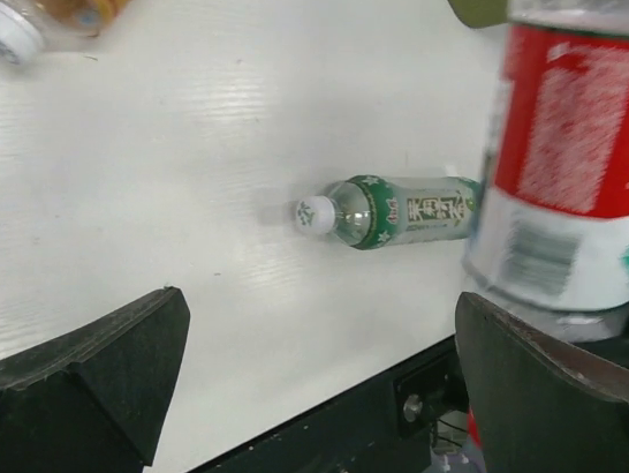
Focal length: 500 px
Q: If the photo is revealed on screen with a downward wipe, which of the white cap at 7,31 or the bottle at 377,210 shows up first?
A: The white cap
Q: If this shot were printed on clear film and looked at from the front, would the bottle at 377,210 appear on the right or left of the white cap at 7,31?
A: Right
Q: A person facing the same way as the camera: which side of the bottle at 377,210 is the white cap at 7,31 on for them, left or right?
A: Left
